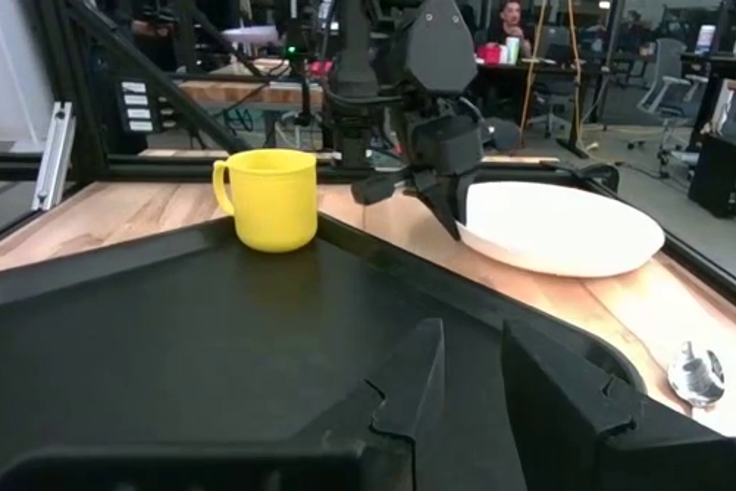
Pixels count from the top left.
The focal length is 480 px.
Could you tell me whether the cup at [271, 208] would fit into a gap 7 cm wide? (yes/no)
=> no
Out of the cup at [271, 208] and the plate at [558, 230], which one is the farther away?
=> plate
